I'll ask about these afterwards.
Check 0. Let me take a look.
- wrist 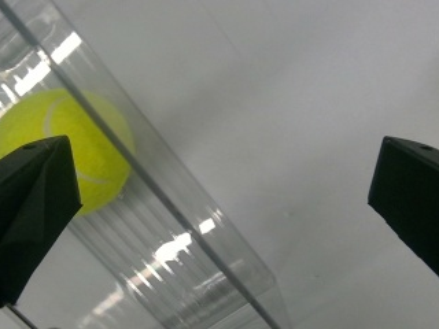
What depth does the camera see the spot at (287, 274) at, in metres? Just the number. 0.220
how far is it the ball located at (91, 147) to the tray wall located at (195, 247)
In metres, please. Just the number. 0.111
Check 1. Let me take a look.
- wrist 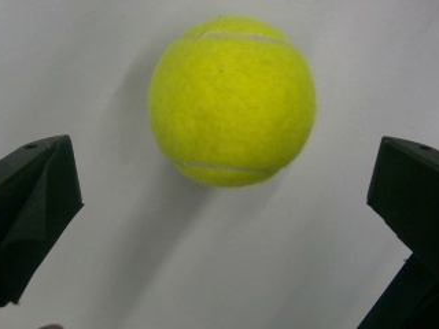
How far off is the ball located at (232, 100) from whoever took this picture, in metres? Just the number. 0.093
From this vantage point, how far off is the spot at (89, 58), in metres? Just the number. 0.142
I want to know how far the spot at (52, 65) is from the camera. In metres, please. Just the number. 0.141
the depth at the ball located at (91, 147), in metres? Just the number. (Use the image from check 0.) 0.134
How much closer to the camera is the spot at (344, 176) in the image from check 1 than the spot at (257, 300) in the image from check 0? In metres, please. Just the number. 0.051
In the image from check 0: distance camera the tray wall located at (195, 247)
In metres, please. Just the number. 0.213
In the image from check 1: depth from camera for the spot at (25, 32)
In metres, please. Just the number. 0.136
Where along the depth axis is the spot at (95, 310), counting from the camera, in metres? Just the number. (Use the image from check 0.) 0.224
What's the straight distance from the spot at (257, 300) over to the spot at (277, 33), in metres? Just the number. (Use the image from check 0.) 0.187
